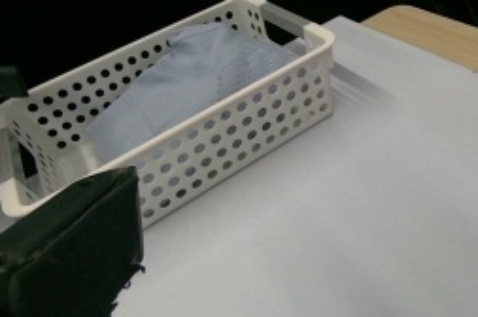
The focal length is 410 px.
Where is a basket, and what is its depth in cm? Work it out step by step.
Position in the image: (225, 136)
Endpoints: (1, 198), (332, 45)
Size in pixels = √((332 - 1)² + (198 - 45)²) = 365 px
True size ≈ 25.7 cm
Depth = focal length × true size / size in pixels = 410 × 25.7 / 365 = 28.9 cm
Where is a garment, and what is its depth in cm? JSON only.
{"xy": [218, 59], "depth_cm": 35.6}
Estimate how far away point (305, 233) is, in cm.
29.2
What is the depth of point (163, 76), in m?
0.396
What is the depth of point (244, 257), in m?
0.287
